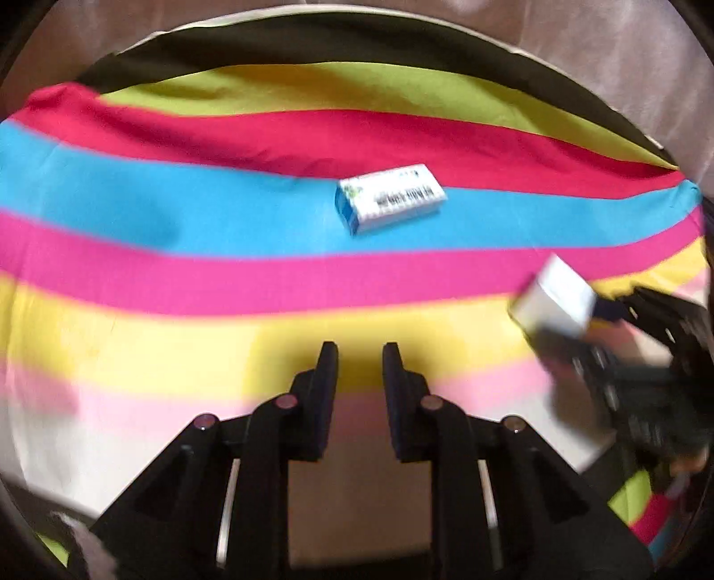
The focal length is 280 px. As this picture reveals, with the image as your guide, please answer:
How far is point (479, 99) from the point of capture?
0.17 meters

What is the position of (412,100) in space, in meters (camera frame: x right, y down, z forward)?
(0.037, -0.132, 0.168)

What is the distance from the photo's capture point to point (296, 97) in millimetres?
154

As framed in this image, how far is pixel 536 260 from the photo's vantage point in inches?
6.20

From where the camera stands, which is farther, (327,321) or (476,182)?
(476,182)

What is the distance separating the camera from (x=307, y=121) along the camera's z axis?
0.537 feet

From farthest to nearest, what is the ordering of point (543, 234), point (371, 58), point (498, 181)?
1. point (498, 181)
2. point (543, 234)
3. point (371, 58)

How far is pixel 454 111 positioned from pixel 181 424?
256 mm

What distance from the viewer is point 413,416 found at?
0.237ft

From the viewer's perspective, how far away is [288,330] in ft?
0.38

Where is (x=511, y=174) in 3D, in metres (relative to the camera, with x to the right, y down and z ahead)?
(0.134, -0.095, 0.206)

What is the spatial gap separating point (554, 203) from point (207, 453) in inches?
11.30

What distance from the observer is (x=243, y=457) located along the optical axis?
51 millimetres

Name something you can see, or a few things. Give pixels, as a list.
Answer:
- striped cloth [178,267]

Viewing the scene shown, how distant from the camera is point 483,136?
190 millimetres

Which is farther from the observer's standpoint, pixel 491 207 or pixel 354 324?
pixel 491 207

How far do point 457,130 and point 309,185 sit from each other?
4.93 inches

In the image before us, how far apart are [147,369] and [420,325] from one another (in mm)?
129
